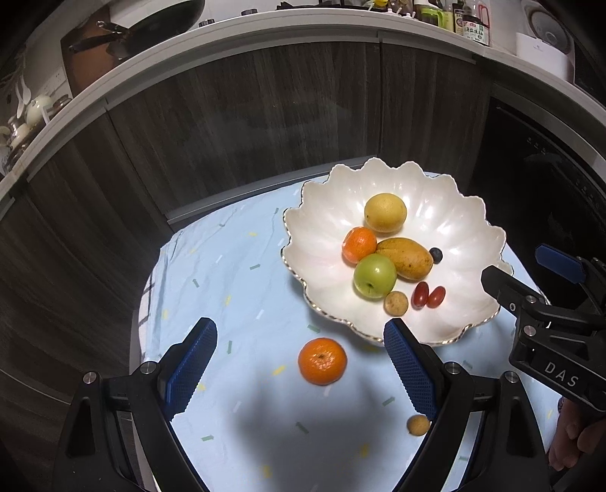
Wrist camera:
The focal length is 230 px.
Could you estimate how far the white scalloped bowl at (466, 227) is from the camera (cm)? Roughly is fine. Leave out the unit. 27
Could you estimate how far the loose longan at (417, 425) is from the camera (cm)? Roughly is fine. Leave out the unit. 16
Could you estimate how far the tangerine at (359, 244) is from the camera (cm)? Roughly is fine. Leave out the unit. 26
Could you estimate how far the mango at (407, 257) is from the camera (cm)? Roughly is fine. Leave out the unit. 25
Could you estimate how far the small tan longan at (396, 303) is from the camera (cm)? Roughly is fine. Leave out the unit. 23
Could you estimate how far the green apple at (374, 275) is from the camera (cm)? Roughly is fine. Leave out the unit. 23
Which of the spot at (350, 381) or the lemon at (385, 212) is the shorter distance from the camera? spot at (350, 381)
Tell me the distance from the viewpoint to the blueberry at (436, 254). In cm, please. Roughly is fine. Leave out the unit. 27
